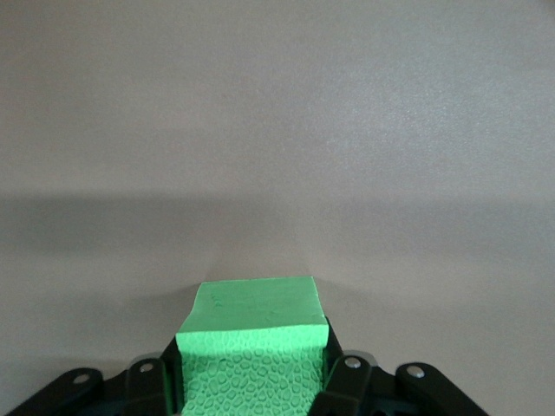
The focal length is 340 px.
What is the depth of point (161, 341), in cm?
18.2
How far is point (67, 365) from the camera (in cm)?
18.3
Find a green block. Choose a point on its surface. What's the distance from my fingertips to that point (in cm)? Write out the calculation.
Where the fingertips would meet: pixel (257, 331), depth: about 16.4 cm
Green block: pixel (251, 338), depth: about 12.4 cm
Forward = object depth - fingertip depth = 12.4 - 16.4 = -4.0 cm
Right of the fingertips: about 0.1 cm
Down from the fingertips: about -1.2 cm
Distance = sqrt(forward^2 + right^2 + down^2) = sqrt((-4.0)^2 + 0.1^2 + (-1.2)^2) = 4.2 cm
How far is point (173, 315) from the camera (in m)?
0.18
